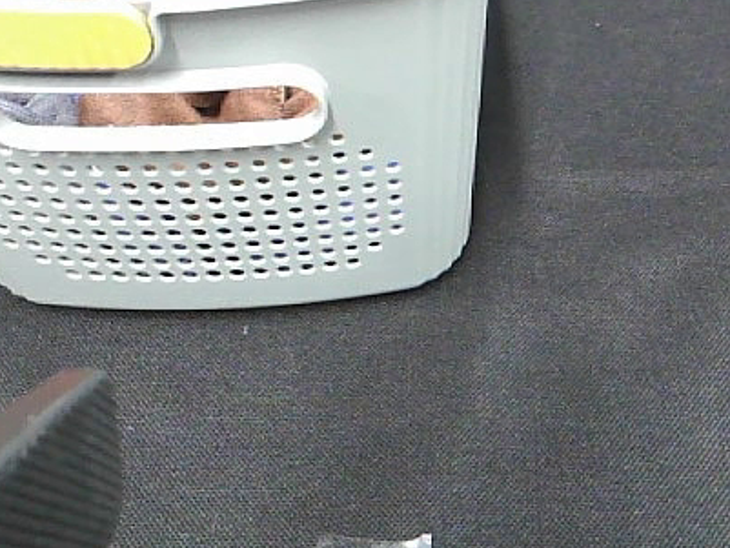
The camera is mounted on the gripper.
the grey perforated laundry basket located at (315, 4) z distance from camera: 0.28 m
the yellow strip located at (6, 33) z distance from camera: 0.28 m
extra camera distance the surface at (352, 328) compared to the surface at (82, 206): 0.06 m
